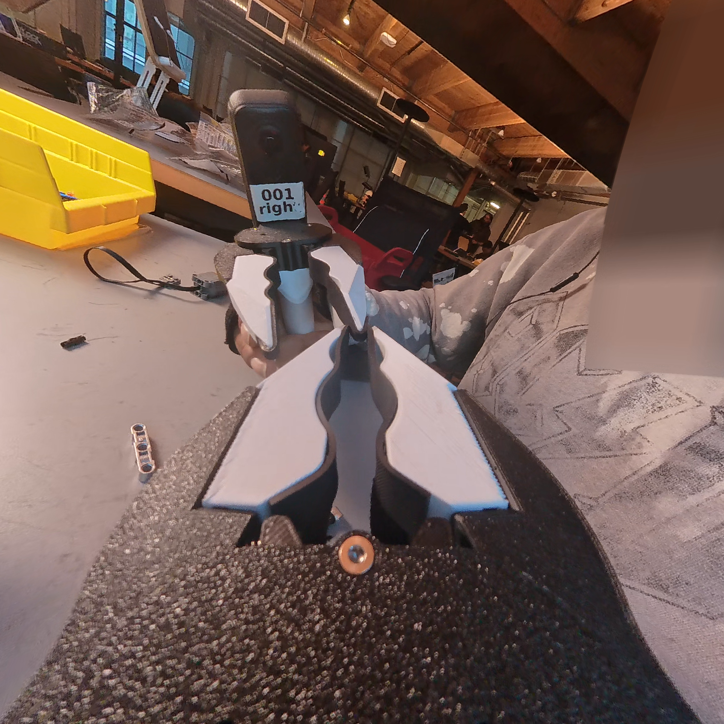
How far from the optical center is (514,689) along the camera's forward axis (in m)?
0.039

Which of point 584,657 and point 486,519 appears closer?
point 584,657

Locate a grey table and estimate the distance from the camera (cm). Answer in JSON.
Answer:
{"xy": [98, 391], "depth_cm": 21.1}

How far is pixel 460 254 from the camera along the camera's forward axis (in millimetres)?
4493

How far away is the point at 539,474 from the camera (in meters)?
0.070

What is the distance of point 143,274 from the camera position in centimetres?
36.6

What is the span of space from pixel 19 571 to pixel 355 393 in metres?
0.264

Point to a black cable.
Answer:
(129,274)

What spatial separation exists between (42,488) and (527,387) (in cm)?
31.2

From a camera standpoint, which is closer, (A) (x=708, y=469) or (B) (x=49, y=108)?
(A) (x=708, y=469)

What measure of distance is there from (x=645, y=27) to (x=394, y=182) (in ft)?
12.741

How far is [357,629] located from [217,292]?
1.355ft

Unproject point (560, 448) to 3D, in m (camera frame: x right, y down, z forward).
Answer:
(0.137, 0.060, 0.209)

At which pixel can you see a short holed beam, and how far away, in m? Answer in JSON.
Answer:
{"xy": [143, 446], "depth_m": 0.187}

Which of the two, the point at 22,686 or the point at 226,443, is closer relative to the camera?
the point at 226,443

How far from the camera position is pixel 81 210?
1.053ft

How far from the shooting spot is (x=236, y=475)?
69mm

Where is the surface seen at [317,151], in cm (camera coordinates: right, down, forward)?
(-71.1, -337.9, 487.4)

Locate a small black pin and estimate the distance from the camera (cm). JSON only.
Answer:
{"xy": [72, 341], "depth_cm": 23.2}

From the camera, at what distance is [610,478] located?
0.180m

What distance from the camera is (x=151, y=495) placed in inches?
2.56
